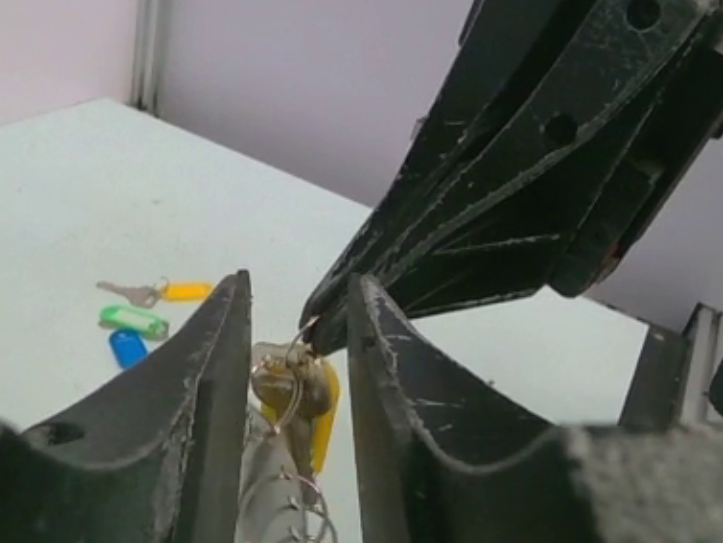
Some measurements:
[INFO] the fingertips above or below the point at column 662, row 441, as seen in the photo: above
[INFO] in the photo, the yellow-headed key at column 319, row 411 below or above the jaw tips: below
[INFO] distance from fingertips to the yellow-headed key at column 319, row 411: 0.054 metres
